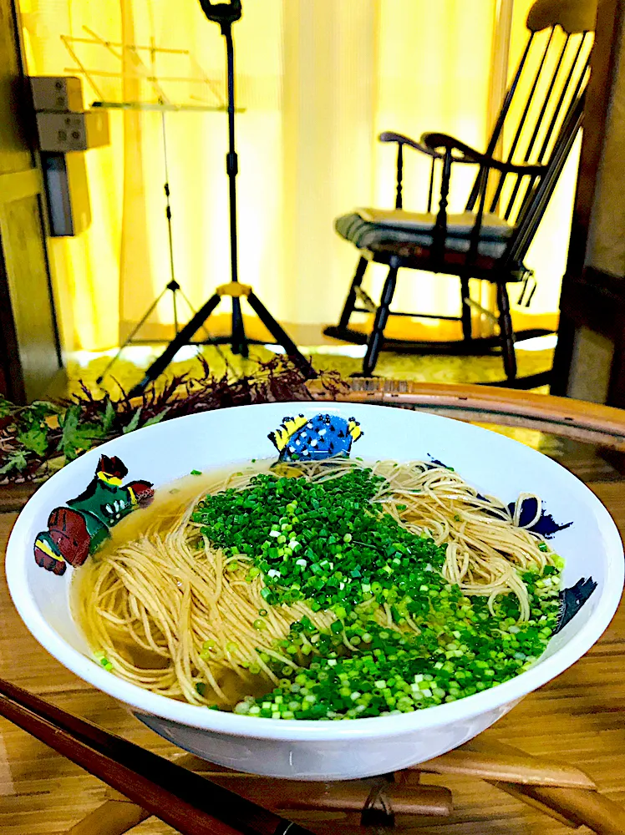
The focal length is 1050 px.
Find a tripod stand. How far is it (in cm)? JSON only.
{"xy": [170, 283], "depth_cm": 308.5}
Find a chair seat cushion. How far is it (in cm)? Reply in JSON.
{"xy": [421, 230], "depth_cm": 252.3}
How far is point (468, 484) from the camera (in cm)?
118.2
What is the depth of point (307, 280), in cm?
338.9
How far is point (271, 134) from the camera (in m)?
3.192
